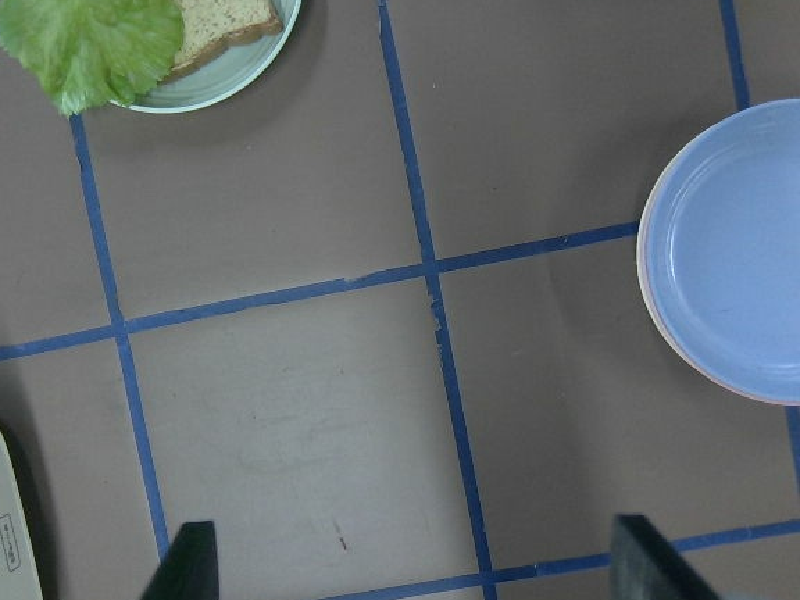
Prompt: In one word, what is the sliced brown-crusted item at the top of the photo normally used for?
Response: Eating

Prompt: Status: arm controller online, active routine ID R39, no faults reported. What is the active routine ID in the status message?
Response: The active routine ID is R39.

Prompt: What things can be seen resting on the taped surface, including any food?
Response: Two round dishes, bread, lettuce, and a partly visible white object

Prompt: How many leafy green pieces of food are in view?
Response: One

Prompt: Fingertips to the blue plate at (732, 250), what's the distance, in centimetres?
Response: 40.5

